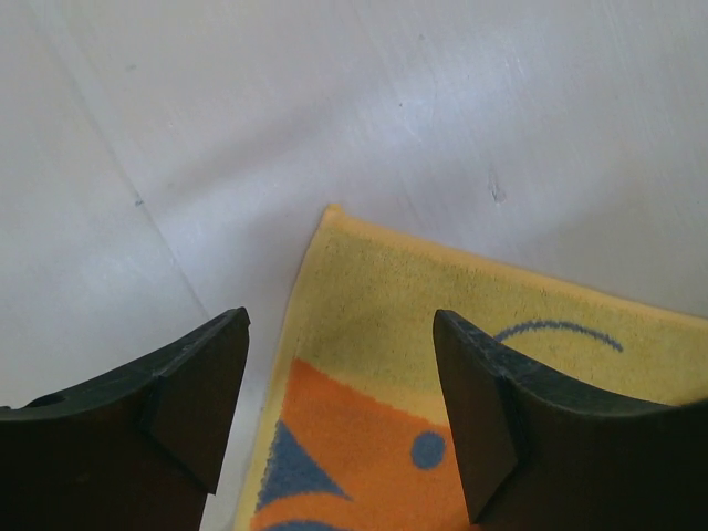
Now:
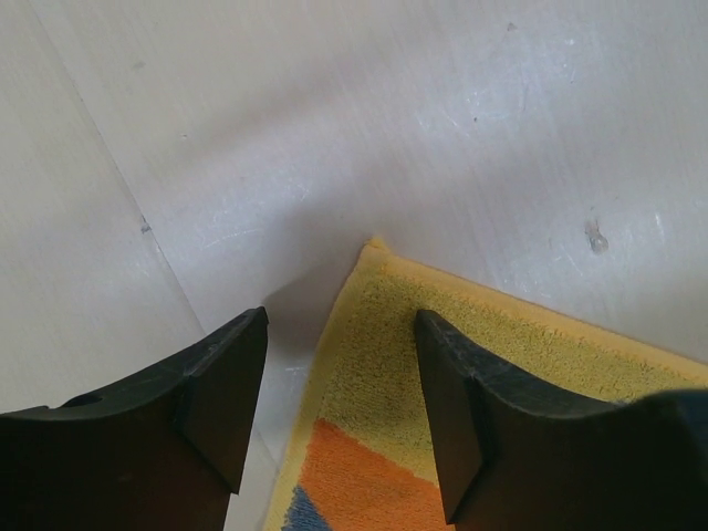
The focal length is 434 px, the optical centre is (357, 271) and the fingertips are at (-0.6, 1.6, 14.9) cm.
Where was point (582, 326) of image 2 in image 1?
[495, 264]
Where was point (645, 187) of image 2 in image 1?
[527, 153]
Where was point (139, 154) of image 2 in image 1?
[134, 141]
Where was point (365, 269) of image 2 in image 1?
[326, 228]
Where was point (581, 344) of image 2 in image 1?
[496, 278]
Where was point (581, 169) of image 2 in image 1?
[481, 141]
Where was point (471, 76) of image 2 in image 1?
[395, 73]
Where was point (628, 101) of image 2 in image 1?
[509, 89]
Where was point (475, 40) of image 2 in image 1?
[395, 45]
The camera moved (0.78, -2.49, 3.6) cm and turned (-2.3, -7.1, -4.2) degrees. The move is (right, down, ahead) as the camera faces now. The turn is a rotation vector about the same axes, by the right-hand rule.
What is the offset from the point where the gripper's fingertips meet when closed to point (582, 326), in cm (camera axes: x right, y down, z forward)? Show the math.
Match in image 1: (495, 264)
Lens distortion: small
Without the rotation = (495, 264) rotated by (2.3, 7.1, 4.2) degrees = (558, 258)
Shift in y = 258 - 326 = -68 px
Pixels from centre = 258 - 271 = -13 px
Depth = (focal length * move down - pixels from centre * move ahead) / shift = (434 * (-2.49) - (-13) * 3.6) / (-68) = (-1080.66 - (-46.8)) / (-68) = -1033.86 / (-68) = 15.2 cm
Right of the camera = (x - centre x) * depth / focal length = (582 - 357) * 15.2 / 434 = 7.9 cm
Down from the camera = (y - centre y) * depth / focal length = (326 - 271) * 15.2 / 434 = 1.9 cm
From the fingertips = (right, down, depth) - fingertips = (7.9, 1.9, 15.2) - (-0.6, 1.6, 14.9) = (8.5, 0.3, 0.3) cm
Would closing now pinch that exact spot? no
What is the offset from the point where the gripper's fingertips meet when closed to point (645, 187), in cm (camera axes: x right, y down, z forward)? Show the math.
Match in image 1: (527, 153)
Lens distortion: small
Without the rotation = (527, 153) rotated by (2.3, 7.1, 4.2) degrees = (605, 142)
Shift in y = 142 - 187 = -45 px
Pixels from centre = 142 - 271 = -129 px
Depth = (focal length * move down - pixels from centre * move ahead) / shift = (434 * (-2.49) - (-129) * 3.6) / (-45) = (-1080.66 - (-464.4)) / (-45) = -616.26 / (-45) = 13.7 cm
Right of the camera = (x - centre x) * depth / focal length = (645 - 357) * 13.7 / 434 = 9.1 cm
Down from the camera = (y - centre y) * depth / focal length = (187 - 271) * 13.7 / 434 = -2.7 cm
From the fingertips = (right, down, depth) - fingertips = (9.1, -2.7, 13.7) - (-0.6, 1.6, 14.9) = (9.7, -4.3, -1.2) cm
Would closing now pinch that exact spot? no
